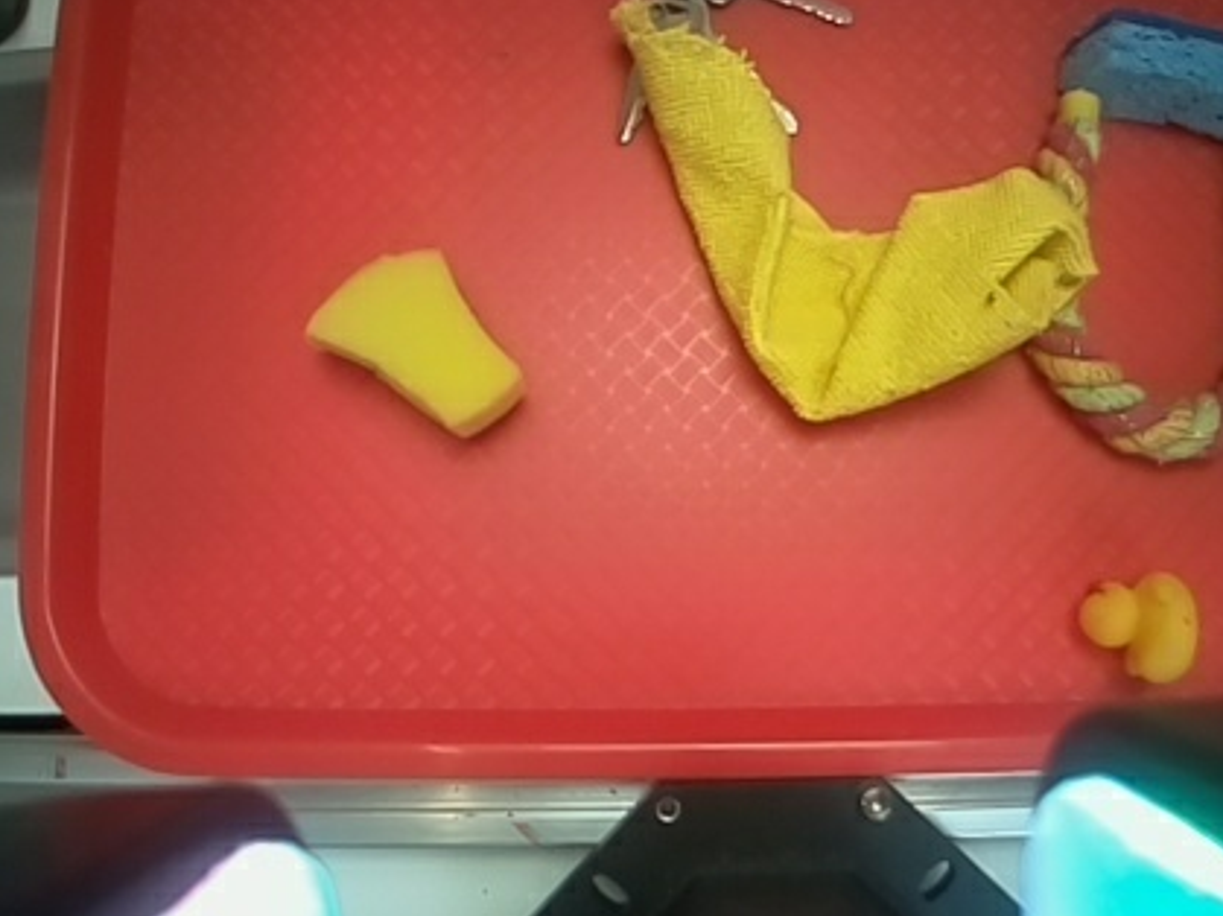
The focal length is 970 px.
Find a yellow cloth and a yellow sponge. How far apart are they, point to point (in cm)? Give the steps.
Yellow cloth: at (859, 322), depth ≈ 27.2 cm
Yellow sponge: at (398, 319), depth ≈ 26.4 cm
Gap in the image plane ≈ 12.8 cm
Depth gap = 27.2 - 26.4 = 0.8 cm
Distance = √(gap in the image plane² + depth gap²) = √(12.8² + 0.8²) = 12.8 cm
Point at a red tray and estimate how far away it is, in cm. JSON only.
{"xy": [340, 51], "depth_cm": 30.6}
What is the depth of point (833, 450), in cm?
29.4
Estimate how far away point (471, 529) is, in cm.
29.1
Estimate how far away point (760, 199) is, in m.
0.277
